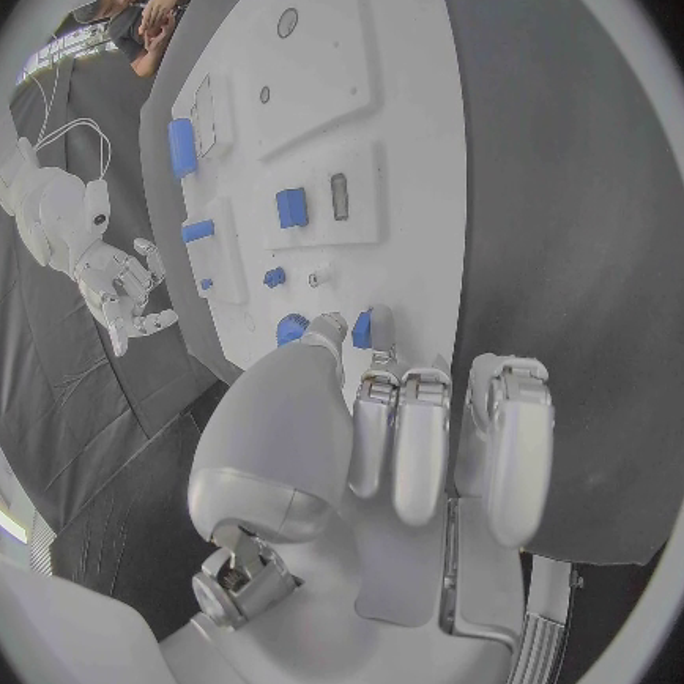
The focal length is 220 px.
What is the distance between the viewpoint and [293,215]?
0.14m

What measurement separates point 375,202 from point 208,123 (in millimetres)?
194

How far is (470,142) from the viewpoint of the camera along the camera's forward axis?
87mm

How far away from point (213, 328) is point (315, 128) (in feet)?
1.21

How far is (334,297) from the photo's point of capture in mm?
177

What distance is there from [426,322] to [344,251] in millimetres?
72

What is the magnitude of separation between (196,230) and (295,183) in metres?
0.15

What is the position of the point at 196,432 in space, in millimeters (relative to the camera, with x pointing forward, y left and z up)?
(1037, 853, -427)

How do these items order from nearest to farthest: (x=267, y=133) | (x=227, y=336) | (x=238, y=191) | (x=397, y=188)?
(x=397, y=188), (x=267, y=133), (x=238, y=191), (x=227, y=336)

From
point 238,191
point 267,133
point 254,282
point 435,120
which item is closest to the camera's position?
point 435,120

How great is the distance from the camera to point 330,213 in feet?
0.46

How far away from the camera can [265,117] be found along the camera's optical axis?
13.0cm

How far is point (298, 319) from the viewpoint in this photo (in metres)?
0.20

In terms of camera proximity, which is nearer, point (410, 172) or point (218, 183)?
point (410, 172)

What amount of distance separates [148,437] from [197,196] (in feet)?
4.46

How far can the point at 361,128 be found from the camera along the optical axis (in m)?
0.11

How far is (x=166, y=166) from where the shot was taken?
297mm

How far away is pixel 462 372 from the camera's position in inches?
5.55

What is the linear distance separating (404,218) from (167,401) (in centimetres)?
153.6

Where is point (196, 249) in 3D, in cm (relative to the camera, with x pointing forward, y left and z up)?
(26.9, 22.1, 11.3)

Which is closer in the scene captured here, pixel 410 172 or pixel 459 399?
pixel 410 172

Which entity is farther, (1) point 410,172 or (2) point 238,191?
(2) point 238,191

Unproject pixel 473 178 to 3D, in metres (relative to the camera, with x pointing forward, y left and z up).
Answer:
(0.094, -0.074, 0.073)
